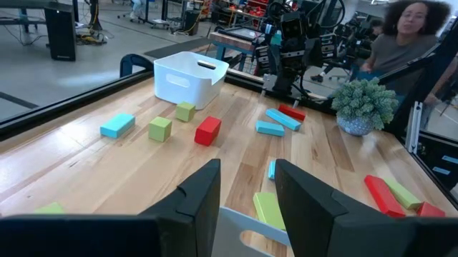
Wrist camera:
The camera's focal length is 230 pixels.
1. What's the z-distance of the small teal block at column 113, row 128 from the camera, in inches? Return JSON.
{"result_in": 14.6}
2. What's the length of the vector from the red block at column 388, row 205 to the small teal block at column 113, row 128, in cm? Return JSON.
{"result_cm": 44.9}
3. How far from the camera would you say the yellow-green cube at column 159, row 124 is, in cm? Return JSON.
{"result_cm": 38.7}
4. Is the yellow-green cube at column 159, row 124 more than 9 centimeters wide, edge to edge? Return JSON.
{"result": false}
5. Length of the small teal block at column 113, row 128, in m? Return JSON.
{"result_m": 0.058}
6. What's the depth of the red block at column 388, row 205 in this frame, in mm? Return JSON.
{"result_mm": 354}
